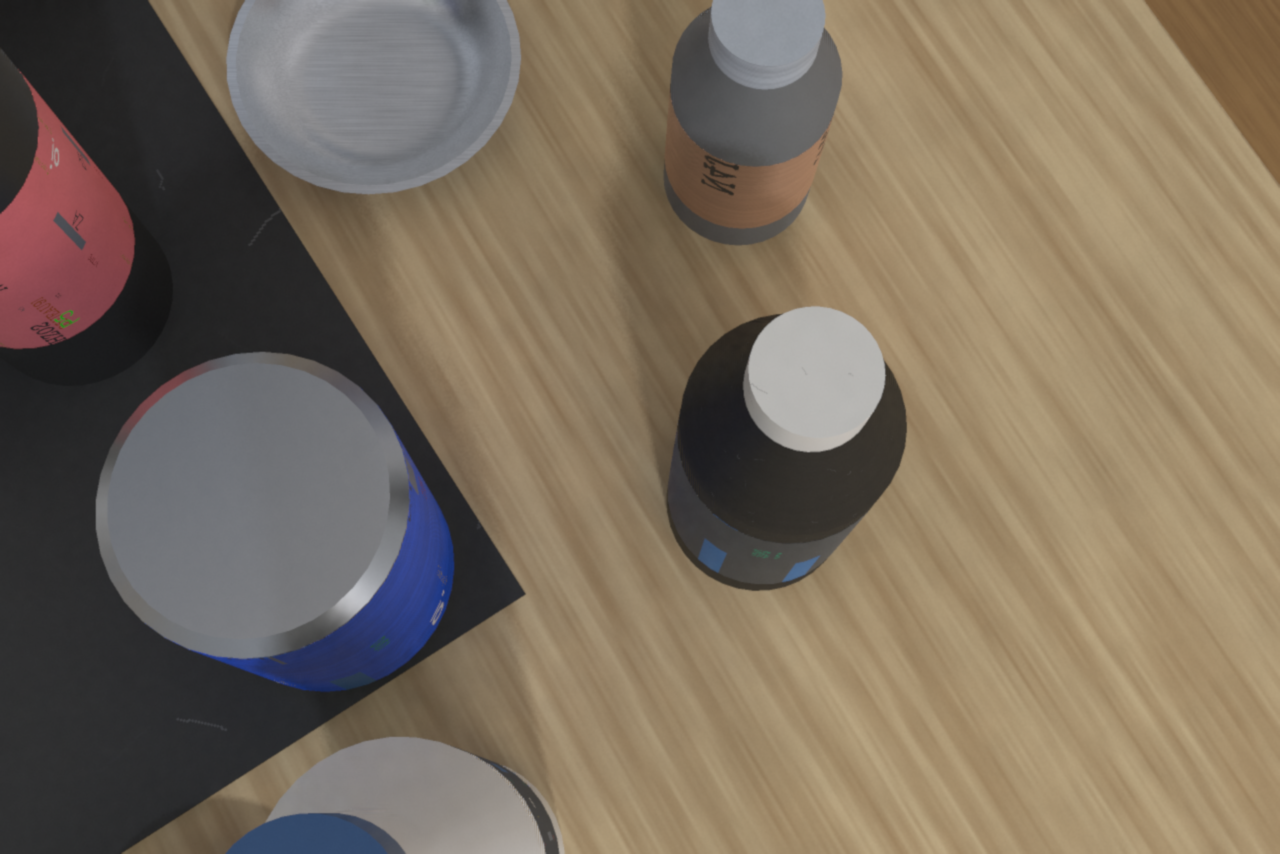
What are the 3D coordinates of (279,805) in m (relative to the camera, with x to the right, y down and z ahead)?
(-0.073, 0.077, 0.303)

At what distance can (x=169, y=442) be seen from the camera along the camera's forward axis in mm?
352

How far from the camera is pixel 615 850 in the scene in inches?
17.25

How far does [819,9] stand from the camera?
0.391 m

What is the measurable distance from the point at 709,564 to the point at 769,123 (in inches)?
5.05

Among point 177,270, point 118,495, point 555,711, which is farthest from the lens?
point 177,270

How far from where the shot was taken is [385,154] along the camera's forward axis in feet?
1.596

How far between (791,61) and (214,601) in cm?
19.8

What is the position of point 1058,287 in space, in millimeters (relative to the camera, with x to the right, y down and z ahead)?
(136, -45, 484)

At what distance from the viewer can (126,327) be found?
45.0cm

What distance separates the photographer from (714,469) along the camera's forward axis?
0.358 metres

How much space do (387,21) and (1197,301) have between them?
11.11 inches

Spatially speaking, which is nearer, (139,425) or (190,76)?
(139,425)

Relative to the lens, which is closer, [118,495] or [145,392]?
[118,495]

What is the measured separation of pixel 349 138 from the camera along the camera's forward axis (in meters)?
0.488

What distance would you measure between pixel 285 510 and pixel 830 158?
0.233 m

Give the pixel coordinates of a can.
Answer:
(274, 524)

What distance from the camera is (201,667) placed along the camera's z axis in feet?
1.470
